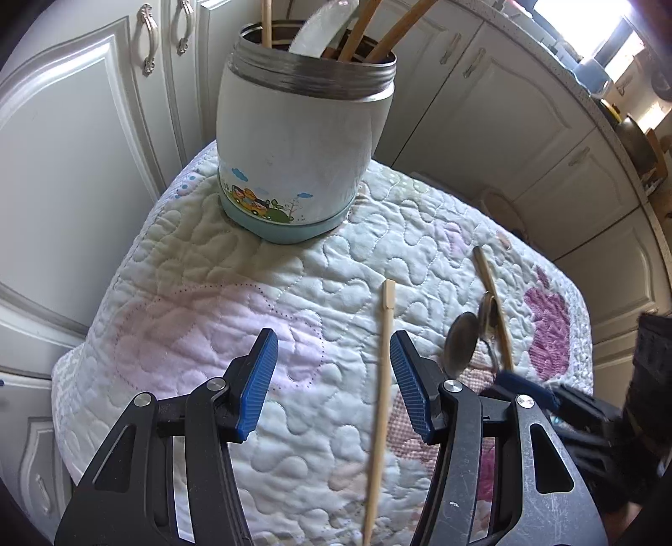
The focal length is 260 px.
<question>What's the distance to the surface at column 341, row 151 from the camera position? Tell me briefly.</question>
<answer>In camera coordinates, the surface at column 341, row 151 has a depth of 0.117 m.</answer>
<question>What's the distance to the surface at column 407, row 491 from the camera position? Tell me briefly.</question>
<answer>In camera coordinates, the surface at column 407, row 491 has a depth of 0.129 m.</answer>
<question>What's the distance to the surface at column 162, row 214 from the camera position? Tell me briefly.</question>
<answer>In camera coordinates, the surface at column 162, row 214 has a depth of 0.163 m.</answer>
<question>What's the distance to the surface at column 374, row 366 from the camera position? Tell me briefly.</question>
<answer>In camera coordinates, the surface at column 374, row 366 has a depth of 0.161 m.</answer>
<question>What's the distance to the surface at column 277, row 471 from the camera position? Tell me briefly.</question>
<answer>In camera coordinates, the surface at column 277, row 471 has a depth of 0.120 m.</answer>
